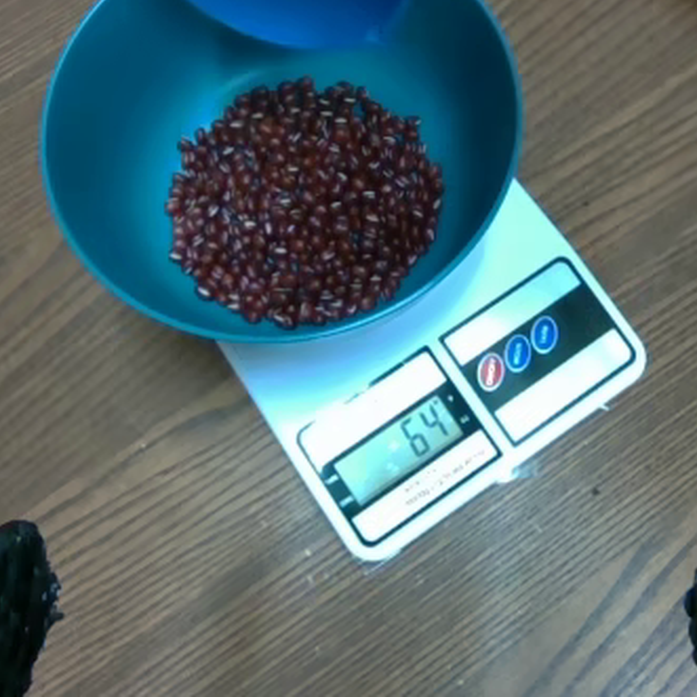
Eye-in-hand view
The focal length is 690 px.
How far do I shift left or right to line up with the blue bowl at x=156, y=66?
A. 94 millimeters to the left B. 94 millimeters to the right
A. 94 millimeters to the left
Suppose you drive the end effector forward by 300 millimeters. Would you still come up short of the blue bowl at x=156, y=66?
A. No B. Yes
A. No
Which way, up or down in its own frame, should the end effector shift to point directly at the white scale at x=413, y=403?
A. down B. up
A. down
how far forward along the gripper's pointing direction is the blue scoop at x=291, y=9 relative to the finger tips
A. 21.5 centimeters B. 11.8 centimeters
A. 21.5 centimeters
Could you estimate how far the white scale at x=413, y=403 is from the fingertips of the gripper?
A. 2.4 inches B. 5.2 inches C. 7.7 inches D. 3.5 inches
C. 7.7 inches
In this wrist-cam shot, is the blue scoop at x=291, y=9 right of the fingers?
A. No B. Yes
A. No
